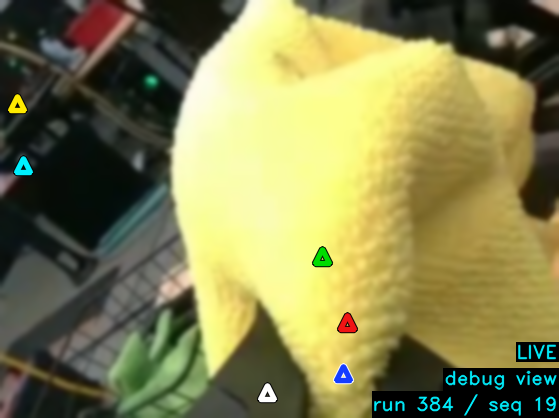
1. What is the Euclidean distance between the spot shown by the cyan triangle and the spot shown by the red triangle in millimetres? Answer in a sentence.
I get 4746 mm.
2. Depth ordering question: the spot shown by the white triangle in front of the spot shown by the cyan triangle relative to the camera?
Yes
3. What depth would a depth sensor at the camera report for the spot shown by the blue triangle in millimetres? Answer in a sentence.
The depth is 78 mm.
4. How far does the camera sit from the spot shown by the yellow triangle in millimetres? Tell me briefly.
Maybe 4537 mm.
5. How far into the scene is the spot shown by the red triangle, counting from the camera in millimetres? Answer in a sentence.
It's about 81 mm away.
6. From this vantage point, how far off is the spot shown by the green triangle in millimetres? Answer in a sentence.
It's 86 mm away.
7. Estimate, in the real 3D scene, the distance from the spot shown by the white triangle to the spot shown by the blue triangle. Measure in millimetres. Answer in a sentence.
The distance is about 12 mm.
